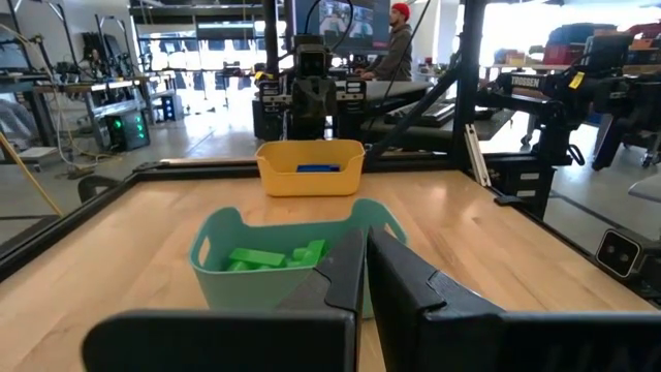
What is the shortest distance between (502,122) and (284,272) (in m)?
0.890

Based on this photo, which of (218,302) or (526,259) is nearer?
(218,302)

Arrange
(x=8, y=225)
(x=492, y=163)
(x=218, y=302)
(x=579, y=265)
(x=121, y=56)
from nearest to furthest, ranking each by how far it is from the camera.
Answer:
(x=218, y=302), (x=579, y=265), (x=492, y=163), (x=8, y=225), (x=121, y=56)

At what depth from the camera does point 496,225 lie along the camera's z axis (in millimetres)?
512

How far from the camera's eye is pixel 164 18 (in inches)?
168.57

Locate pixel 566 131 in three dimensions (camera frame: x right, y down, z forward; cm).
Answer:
(52.6, -13.0, 74.7)

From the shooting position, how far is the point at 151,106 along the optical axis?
4.673 m

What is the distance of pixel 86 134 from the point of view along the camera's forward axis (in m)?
4.049

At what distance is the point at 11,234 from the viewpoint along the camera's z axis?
227.0 centimetres

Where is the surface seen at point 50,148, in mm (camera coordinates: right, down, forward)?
(-3186, -463, 3718)

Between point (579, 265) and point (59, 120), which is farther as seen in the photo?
point (59, 120)

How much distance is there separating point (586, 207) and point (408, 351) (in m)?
3.003

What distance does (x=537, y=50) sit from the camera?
3.735m

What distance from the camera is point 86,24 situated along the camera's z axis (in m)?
3.893

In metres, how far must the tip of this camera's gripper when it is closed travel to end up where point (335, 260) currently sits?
0.031

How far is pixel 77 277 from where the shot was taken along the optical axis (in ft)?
1.311

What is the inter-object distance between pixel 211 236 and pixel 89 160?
14.102 ft

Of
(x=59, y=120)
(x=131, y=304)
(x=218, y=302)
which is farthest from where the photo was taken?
(x=59, y=120)

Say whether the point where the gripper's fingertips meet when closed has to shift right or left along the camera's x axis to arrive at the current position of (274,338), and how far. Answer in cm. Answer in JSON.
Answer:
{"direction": "left", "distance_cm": 1.6}

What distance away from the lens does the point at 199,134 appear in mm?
4403

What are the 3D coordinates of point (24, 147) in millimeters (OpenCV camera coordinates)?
(-3428, -468, 3668)

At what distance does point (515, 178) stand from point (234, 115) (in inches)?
192.26

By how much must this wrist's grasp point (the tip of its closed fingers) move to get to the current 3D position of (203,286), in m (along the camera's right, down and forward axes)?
(-0.116, 0.061, 0.164)

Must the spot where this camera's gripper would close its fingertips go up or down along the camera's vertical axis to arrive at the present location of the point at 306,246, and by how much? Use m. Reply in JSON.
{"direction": "down", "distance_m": 0.051}

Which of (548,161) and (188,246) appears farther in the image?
(548,161)

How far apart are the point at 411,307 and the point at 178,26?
5.190 metres

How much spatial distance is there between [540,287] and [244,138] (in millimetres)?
4070
